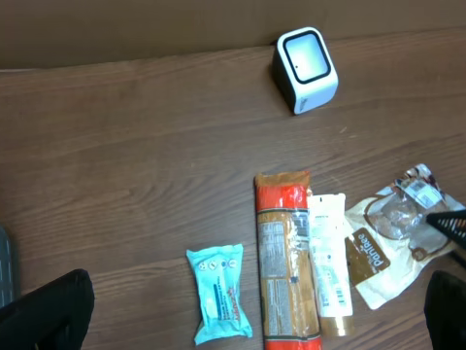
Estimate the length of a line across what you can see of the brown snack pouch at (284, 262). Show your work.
True size ≈ 7.4 cm
Edge pixels: (260, 264), (309, 260)
Apparent size = √((309 - 260)² + (264 - 260)²) = 49 px
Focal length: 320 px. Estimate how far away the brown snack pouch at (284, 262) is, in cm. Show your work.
Depth = focal length · true size / apparent size = 320 · 7.4 / 49 = 48.3 cm
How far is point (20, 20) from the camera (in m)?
0.499
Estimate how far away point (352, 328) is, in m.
0.450
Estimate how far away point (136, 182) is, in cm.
52.1
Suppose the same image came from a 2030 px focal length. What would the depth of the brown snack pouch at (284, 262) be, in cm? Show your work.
Depth = focal length · true size / apparent size = 2030 · 7.4 / 49 = 306.6 cm
